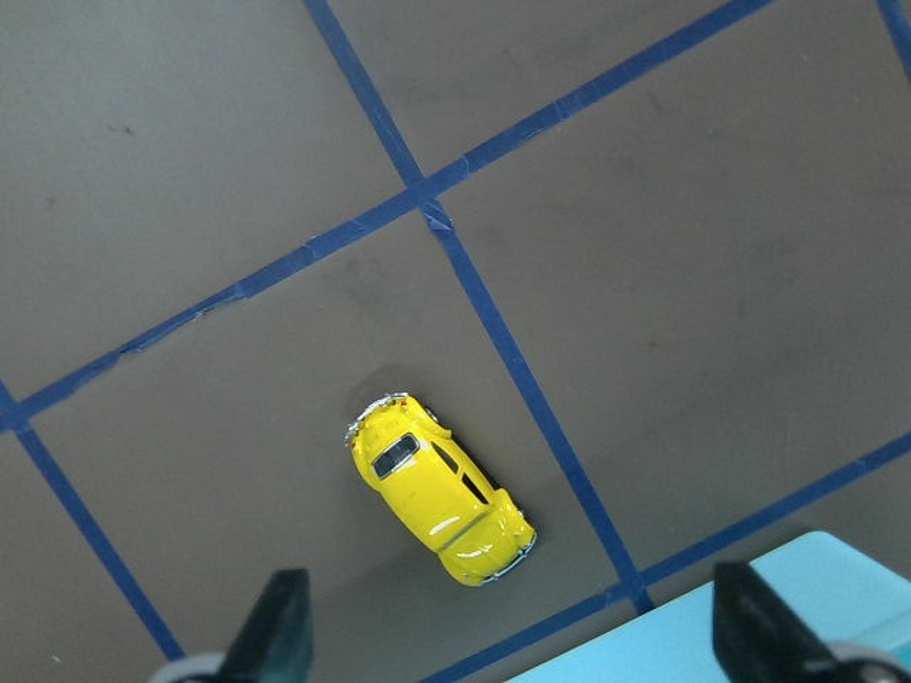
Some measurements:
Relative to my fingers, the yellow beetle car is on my left.
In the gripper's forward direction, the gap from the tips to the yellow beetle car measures 0.16 metres.
